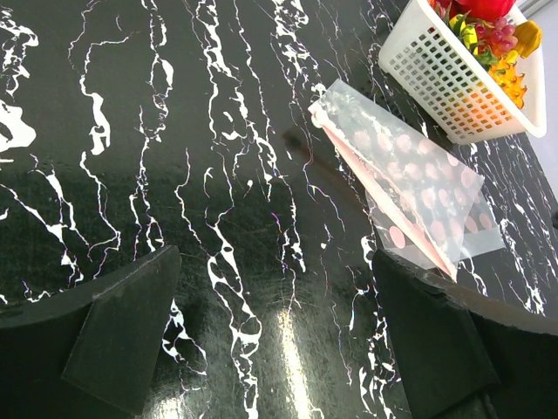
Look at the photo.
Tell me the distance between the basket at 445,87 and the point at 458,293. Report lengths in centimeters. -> roughly 44.3 centimeters
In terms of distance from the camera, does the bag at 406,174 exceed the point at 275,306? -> yes
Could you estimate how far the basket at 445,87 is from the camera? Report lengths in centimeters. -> roughly 45.6 centimeters
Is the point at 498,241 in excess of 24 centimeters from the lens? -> yes
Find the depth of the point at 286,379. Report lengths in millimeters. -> roughly 257 millimeters
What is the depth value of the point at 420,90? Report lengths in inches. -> roughly 19.0 inches
